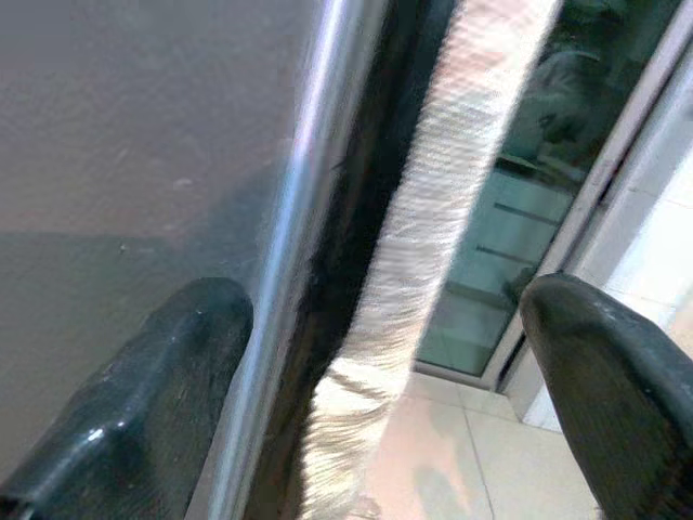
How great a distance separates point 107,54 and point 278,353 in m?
0.083

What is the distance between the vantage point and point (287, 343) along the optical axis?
12.3cm

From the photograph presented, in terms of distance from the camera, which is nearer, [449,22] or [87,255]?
[449,22]

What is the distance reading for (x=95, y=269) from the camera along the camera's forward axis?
11.3 cm

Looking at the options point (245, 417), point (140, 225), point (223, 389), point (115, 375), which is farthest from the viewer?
point (245, 417)

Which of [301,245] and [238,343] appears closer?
[238,343]

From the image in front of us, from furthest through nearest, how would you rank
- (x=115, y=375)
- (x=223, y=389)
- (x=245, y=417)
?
(x=245, y=417) → (x=223, y=389) → (x=115, y=375)

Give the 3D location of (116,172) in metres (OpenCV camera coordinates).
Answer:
(-0.054, -0.021, 0.102)

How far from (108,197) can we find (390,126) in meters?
0.068

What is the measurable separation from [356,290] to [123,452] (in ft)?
0.215

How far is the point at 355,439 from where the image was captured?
5.04 inches

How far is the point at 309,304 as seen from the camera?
11.7 cm

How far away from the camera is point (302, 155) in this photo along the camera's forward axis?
0.336 feet

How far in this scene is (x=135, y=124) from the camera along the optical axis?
3.82 inches

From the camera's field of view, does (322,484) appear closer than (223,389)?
No

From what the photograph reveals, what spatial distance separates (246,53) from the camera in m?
0.092

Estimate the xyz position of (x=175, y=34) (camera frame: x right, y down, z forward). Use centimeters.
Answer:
(-3.5, -4.7, 8.9)

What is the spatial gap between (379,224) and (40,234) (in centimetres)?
8.3

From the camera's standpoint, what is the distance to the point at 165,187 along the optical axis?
0.342 feet

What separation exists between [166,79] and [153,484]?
0.254 feet

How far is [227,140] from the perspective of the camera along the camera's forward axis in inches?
3.95

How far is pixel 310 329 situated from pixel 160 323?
2.02 inches

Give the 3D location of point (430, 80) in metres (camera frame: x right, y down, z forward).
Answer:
(0.017, -0.038, 0.091)
